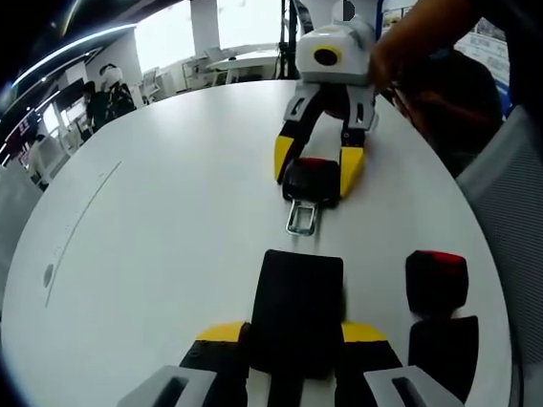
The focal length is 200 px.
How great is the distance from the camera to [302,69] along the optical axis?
190 mm

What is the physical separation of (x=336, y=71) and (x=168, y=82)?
4643 millimetres

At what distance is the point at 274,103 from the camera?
0.387m

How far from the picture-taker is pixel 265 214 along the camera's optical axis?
0.600ft

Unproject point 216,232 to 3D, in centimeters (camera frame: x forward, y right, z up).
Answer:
(17.4, -4.9, -2.5)

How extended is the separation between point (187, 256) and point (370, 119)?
21.5 cm

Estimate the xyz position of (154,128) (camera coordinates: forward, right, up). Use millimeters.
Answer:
(393, -274, 180)

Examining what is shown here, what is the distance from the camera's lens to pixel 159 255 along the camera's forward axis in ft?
0.532

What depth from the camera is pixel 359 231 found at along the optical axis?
0.161 m

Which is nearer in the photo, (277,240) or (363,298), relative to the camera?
(363,298)

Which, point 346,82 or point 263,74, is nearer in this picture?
point 346,82

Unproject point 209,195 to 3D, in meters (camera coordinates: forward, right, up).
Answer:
(0.207, -0.065, 0.009)

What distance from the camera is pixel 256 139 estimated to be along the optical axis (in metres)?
0.279

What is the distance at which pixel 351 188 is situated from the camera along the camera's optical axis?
0.197 metres

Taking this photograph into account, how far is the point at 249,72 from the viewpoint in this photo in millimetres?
2034

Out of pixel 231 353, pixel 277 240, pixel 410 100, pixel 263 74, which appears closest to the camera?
pixel 231 353

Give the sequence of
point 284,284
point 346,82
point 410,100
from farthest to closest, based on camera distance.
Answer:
1. point 410,100
2. point 346,82
3. point 284,284

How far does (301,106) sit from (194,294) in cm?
21.3

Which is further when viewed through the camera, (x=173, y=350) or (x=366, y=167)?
(x=366, y=167)

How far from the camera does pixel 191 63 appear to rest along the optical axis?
10.500 feet

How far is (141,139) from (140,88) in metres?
3.963

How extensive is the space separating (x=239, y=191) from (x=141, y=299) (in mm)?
143

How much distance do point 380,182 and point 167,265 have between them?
0.752ft
